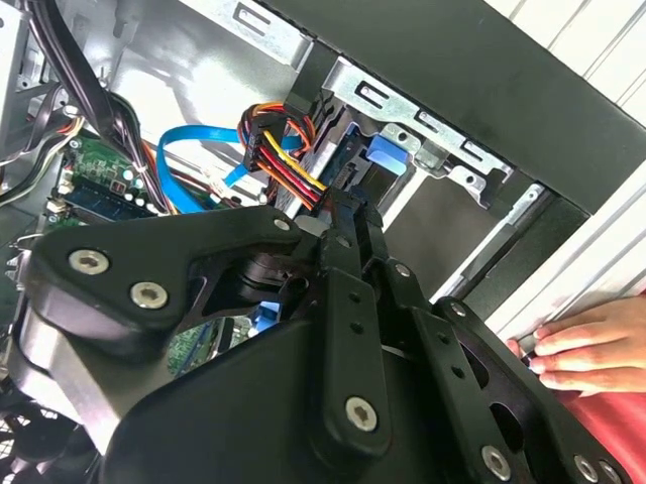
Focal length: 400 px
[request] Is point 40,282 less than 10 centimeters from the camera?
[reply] yes
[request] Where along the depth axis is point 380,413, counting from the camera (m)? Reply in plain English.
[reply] The range from the camera to point 380,413 is 0.067 meters.
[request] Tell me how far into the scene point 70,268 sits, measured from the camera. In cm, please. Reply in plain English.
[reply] Seen from the camera, point 70,268 lies at a depth of 6.8 centimeters.
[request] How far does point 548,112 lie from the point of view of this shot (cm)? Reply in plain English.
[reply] Relative to the camera, point 548,112 sits at a depth of 14.3 centimeters.
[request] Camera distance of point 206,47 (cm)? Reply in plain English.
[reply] Point 206,47 lies at roughly 28.6 centimeters from the camera.
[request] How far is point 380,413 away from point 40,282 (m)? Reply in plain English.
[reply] The real-world distance between point 380,413 and point 40,282 is approximately 0.061 meters.
